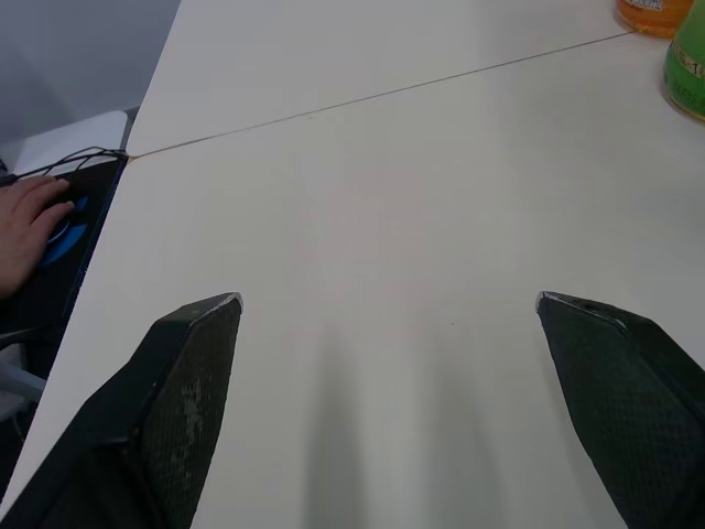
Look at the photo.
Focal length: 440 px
The spot at (325, 90) is how far from the camera?
26.6cm
The spot at (242, 159) is how far from the camera?
25.0cm
The spot at (332, 136) is how far from the camera?
24.3cm
The spot at (28, 184) is how far from the camera?
55.1cm
